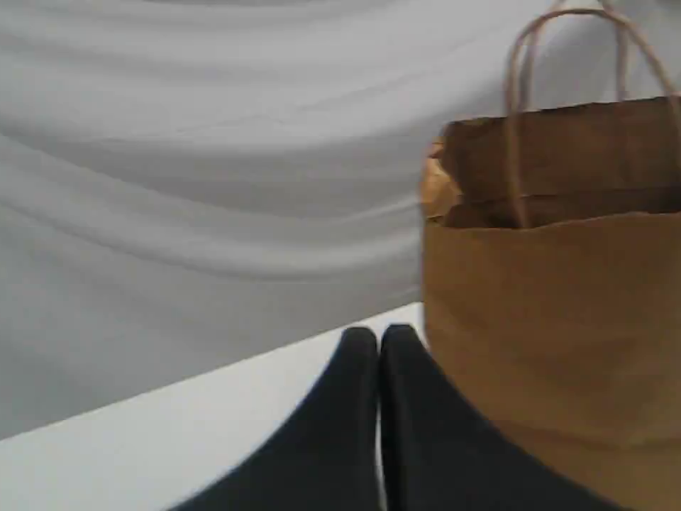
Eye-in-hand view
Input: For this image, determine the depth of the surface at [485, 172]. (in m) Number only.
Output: 0.477
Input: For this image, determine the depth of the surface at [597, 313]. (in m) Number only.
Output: 0.310
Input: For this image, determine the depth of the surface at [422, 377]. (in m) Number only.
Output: 0.096
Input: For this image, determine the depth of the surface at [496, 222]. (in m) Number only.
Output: 0.495
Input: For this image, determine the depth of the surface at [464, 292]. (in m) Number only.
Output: 0.323
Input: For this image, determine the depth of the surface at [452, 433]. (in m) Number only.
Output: 0.079
